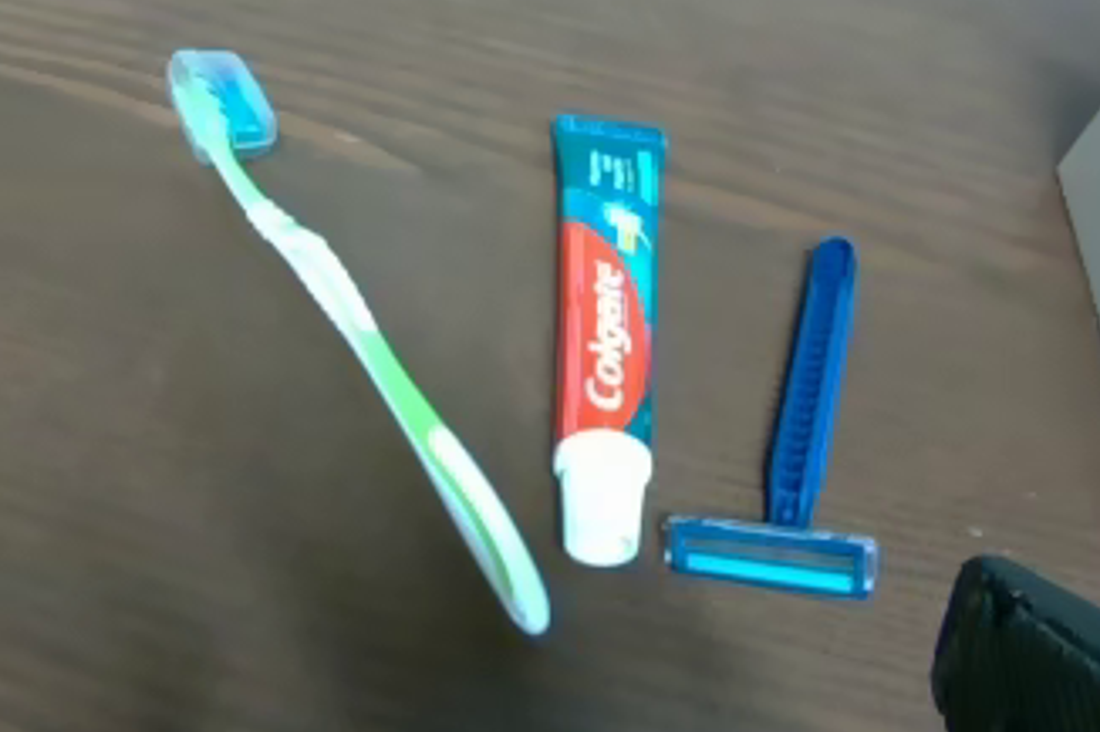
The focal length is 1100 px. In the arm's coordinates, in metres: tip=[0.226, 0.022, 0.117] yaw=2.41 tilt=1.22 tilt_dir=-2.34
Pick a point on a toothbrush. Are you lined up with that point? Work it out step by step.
Toothbrush: at (359, 342)
Where the gripper would land if lowered vertically: below the image
Gap right in the image ≈ 0.006 m
Gap up in the image ≈ 0.128 m
Image right, in the arm's axes = (cos(yaw), sin(yaw)) = (cos(2.41), sin(2.41)) = (-0.744, 0.668)
Image up, in the arm's axes = (-sin(yaw), cos(yaw)) = (-0.668, -0.744)
Move = gap right * image right + gap up * image up = 0.006 * (-0.744, 0.668) + 0.128 * (-0.668, -0.744) = (-0.090, -0.091) m
Target = tip + move = (0.226, 0.022) + (-0.090, -0.091) = (0.136, -0.069) m
Length of the move = sqrt((-0.090)^2 + (-0.091)^2) = 0.128 m
Lined up (within 0.02 m)? 0.128 >= 0.02, so no
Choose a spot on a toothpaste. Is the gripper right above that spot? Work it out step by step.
Toothpaste: at (609, 335)
Where the gripper would land if lowered vertically: below the image
Gap right in the image ≈ 0.065 m
Gap up in the image ≈ 0.123 m
Image right, in the arm's axes = (cos(yaw), sin(yaw)) = (cos(2.41), sin(2.41)) = (-0.744, 0.668)
Image up, in the arm's axes = (-sin(yaw), cos(yaw)) = (-0.668, -0.744)
Move = gap right * image right + gap up * image up = 0.065 * (-0.744, 0.668) + 0.123 * (-0.668, -0.744) = (-0.131, -0.048) m
Target = tip + move = (0.226, 0.022) + (-0.131, -0.048) = (0.095, -0.026) m
Length of the move = sqrt((-0.131)^2 + (-0.048)^2) = 0.140 m
Lined up (within 0.02 m)? 0.140 >= 0.02, so no
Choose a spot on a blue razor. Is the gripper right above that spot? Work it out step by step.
Blue razor: at (801, 413)
Where the gripper would land if lowered vertically: below the image
Gap right in the image ≈ 0.115 m
Gap up in the image ≈ 0.114 m
Image right, in the arm's axes = (cos(yaw), sin(yaw)) = (cos(2.41), sin(2.41)) = (-0.744, 0.668)
Image up, in the arm's axes = (-sin(yaw), cos(yaw)) = (-0.668, -0.744)
Move = gap right * image right + gap up * image up = 0.115 * (-0.744, 0.668) + 0.114 * (-0.668, -0.744) = (-0.162, -0.008) m
Target = tip + move = (0.226, 0.022) + (-0.162, -0.008) = (0.064, 0.014) m
Length of the move = sqrt((-0.162)^2 + (-0.008)^2) = 0.162 m
Lined up (within 0.02 m)? 0.162 >= 0.02, so no
